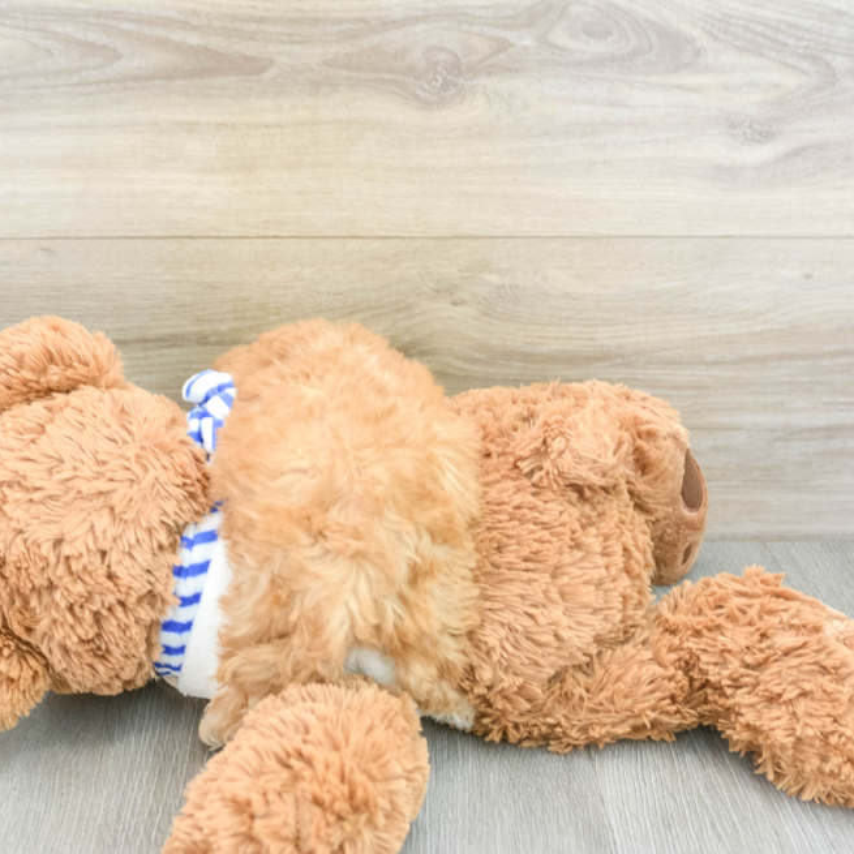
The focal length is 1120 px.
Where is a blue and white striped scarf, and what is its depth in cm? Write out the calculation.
Position in the image: (197, 553)
Endpoints: (187, 691), (213, 370)
Size in the image = √((213 − 187)² + (691 − 370)²) = 322 px
Physical size ≈ 14.5 cm
Depth = focal length × physical size / size in the image = 1120 × 14.5 / 322 = 50.4 cm
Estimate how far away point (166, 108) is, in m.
0.583
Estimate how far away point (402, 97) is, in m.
0.579
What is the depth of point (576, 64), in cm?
57.5
